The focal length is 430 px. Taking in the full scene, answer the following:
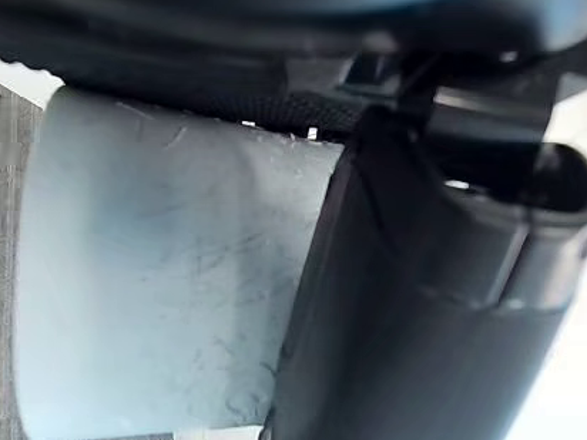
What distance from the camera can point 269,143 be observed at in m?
0.096

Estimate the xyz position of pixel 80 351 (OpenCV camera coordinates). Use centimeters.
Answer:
(-4.1, 2.5, 8.4)

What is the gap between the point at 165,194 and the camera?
8.7cm

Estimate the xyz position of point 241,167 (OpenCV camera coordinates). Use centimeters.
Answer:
(-1.1, -1.1, 9.2)

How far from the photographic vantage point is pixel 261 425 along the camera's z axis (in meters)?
0.092

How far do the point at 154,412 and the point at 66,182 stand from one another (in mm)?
49

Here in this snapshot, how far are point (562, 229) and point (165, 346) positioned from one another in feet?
0.232

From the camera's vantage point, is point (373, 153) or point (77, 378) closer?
point (373, 153)

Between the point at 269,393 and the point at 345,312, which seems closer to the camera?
the point at 345,312

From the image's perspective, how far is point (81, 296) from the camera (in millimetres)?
83

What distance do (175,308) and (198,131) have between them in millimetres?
37

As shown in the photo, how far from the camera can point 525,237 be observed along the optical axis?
5.1 centimetres

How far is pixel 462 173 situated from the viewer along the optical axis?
2.40 inches

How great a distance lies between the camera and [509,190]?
0.059 m

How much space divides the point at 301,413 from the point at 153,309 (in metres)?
0.035

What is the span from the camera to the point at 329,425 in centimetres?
6.9

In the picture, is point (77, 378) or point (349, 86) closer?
point (349, 86)

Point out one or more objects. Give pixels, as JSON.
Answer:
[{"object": "white cup", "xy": [157, 284]}]
